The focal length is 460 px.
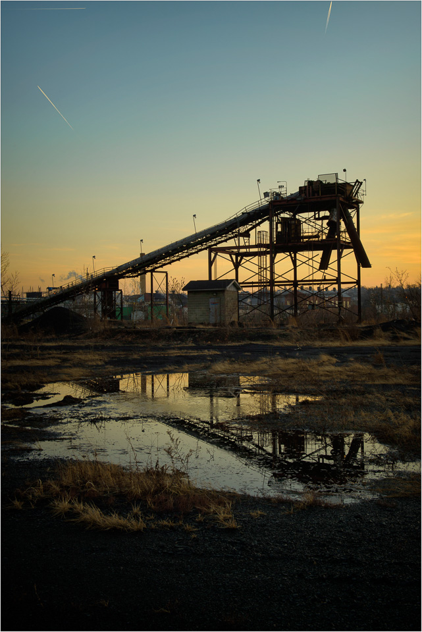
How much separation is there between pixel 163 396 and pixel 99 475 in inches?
240

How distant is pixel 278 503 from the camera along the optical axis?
5047 mm

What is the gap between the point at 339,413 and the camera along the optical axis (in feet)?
29.4

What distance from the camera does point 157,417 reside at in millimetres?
9477

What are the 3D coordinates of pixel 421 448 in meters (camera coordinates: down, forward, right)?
(2.04, 7.04, 3.23)

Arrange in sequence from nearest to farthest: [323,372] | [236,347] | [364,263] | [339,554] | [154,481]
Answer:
[339,554] < [154,481] < [323,372] < [236,347] < [364,263]

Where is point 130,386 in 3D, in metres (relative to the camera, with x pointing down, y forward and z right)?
(2.07, 13.48, -2.37)

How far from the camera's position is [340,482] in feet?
18.9

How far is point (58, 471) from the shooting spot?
5988 millimetres

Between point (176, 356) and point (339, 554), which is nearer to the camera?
point (339, 554)

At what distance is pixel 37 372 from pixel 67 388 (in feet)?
8.66

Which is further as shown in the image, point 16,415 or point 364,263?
point 364,263

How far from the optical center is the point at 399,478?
577 cm

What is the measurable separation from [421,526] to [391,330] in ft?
74.0

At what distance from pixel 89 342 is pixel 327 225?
19829 millimetres

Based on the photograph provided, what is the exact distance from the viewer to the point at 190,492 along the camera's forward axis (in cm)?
523

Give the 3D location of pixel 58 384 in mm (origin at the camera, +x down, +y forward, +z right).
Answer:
(2118, 14062, -4702)

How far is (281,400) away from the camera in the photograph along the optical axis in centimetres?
1075

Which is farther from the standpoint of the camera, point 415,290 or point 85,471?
point 415,290

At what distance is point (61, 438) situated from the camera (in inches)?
310

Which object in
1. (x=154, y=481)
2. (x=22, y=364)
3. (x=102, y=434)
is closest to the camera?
(x=154, y=481)

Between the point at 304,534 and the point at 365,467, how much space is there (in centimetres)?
232

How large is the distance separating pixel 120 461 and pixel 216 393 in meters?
5.58
